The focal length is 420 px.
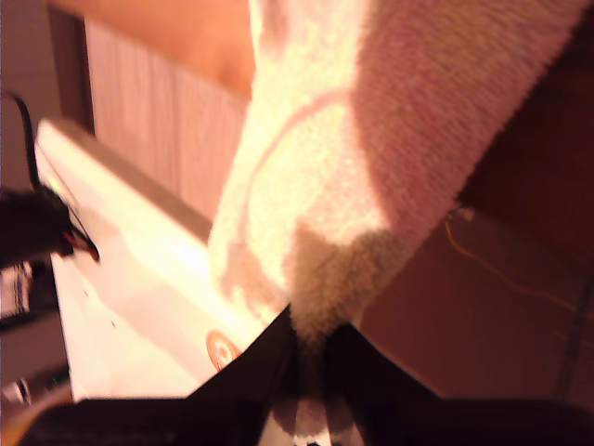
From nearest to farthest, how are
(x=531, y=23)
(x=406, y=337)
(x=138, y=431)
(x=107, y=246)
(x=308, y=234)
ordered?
1. (x=138, y=431)
2. (x=531, y=23)
3. (x=308, y=234)
4. (x=406, y=337)
5. (x=107, y=246)

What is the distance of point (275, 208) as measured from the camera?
0.130 meters

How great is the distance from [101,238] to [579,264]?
0.356 metres

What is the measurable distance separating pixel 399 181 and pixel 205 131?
168 mm

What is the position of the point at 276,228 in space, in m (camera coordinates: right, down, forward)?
(-0.008, 0.002, 0.129)

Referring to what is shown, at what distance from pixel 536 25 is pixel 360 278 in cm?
6.7

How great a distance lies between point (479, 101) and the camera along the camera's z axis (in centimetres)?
9.5

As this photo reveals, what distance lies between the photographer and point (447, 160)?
100mm

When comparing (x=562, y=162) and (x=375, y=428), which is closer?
(x=375, y=428)

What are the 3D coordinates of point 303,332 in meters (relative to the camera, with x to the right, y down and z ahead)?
(0.000, 0.027, 0.104)

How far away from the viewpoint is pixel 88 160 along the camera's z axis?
13.72 inches

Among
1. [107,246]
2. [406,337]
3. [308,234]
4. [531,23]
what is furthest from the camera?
[107,246]

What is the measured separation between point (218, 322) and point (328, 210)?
0.601 feet

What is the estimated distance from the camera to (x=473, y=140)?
99 millimetres

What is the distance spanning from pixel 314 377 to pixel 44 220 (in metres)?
0.352

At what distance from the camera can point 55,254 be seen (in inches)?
15.27

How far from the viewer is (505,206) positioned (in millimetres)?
141

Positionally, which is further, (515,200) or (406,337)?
(406,337)

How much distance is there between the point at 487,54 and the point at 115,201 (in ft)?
1.009

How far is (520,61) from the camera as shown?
0.091m

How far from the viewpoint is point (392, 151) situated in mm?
102

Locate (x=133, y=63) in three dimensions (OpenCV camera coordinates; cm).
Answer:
(-10.9, -10.3, 27.3)
